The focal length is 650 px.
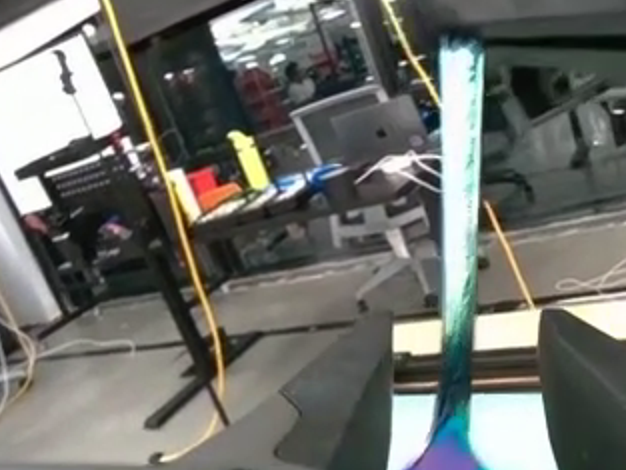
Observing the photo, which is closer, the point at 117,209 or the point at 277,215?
the point at 277,215

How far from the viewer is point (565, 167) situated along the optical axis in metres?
3.367

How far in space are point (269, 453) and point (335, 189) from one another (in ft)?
6.418

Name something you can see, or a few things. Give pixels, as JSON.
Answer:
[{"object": "iridescent blue-teal fork", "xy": [449, 257]}]

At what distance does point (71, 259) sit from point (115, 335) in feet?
5.749

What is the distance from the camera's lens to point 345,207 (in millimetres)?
1999

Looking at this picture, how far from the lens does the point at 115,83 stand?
12.672 ft

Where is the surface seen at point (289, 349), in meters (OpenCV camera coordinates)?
(-0.096, 0.514, 2.981)

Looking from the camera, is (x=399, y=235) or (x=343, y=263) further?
(x=343, y=263)

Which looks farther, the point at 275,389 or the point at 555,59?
the point at 275,389

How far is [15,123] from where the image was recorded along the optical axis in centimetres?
415.2

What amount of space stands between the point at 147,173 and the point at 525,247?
1791mm

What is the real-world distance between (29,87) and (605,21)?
14.336 feet

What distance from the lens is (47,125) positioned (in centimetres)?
407.3

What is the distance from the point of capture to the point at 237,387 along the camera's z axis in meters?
2.832

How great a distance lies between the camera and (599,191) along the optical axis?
3212 mm

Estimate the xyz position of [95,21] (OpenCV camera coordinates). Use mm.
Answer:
(-1232, -1231, 3889)

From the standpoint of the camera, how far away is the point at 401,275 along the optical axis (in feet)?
10.617
